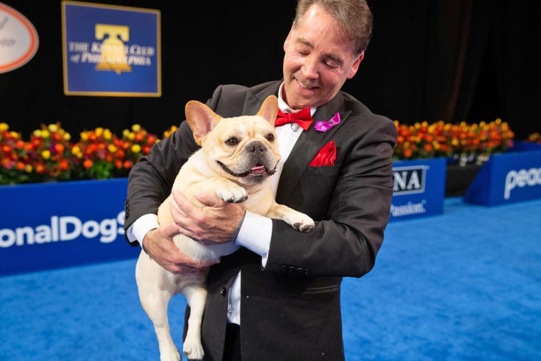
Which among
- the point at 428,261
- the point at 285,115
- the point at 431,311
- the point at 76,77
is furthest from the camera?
the point at 76,77

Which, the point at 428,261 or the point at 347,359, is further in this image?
the point at 428,261

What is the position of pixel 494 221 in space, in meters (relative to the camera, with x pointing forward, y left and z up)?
(6.21, -2.78, -0.50)

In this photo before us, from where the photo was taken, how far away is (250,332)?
4.63ft

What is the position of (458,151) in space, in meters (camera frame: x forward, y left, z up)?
(7.44, -2.81, 0.43)

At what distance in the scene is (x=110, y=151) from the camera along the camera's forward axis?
4536mm

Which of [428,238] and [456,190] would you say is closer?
[428,238]

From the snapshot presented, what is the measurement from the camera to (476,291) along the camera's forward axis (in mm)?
4054

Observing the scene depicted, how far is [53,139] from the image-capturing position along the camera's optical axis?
4386mm

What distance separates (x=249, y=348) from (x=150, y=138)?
148 inches

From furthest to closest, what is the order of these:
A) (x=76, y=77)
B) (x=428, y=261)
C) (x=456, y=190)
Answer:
(x=456, y=190) > (x=76, y=77) > (x=428, y=261)

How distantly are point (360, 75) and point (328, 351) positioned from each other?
688 centimetres

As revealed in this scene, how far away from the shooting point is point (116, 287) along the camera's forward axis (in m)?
3.85

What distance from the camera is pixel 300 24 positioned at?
1.39 metres

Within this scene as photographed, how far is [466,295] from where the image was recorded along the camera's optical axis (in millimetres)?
3980

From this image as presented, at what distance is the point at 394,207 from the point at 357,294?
224cm

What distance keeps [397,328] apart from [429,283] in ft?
3.05

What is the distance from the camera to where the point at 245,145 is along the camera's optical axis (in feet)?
4.17

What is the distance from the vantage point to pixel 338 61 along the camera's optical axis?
1.37 m

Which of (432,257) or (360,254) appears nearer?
(360,254)

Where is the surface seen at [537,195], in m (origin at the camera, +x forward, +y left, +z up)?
(7.60, -4.05, -0.23)

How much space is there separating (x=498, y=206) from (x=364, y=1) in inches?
254

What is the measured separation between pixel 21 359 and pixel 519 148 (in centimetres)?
814
